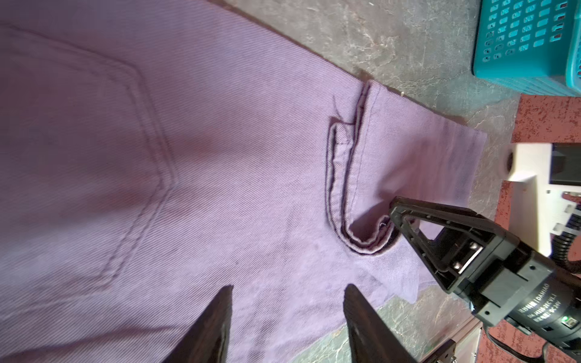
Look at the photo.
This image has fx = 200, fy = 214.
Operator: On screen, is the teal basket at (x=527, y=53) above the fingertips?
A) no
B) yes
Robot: B
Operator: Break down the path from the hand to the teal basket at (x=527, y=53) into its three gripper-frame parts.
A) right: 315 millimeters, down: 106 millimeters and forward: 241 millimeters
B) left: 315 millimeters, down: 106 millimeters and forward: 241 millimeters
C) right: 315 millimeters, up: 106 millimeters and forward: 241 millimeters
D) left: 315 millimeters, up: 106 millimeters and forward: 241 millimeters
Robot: C
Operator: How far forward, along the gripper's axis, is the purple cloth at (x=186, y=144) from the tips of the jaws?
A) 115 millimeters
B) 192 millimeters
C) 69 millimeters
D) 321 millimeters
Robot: C
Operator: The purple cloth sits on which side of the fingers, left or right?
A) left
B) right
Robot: A
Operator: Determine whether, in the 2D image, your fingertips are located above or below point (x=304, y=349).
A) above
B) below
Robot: A
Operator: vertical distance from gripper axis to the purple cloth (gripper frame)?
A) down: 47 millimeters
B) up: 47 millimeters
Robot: B
